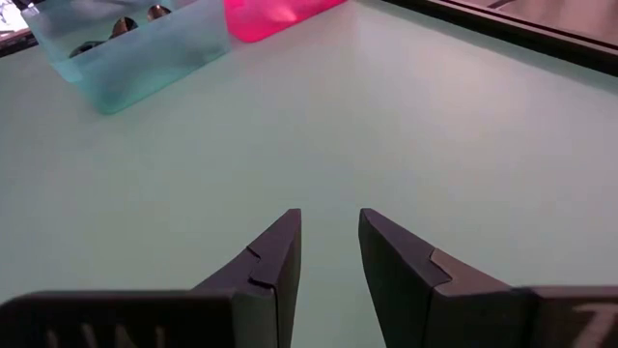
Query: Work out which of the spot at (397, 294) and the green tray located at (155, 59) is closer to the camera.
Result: spot at (397, 294)
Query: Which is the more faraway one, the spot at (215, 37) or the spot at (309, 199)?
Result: spot at (215, 37)
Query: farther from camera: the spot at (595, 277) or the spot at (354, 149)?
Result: spot at (354, 149)
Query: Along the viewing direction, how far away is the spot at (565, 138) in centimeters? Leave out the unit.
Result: 21.9
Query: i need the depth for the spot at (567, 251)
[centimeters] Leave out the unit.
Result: 16.8
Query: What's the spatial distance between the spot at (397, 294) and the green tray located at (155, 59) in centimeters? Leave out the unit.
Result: 34.6
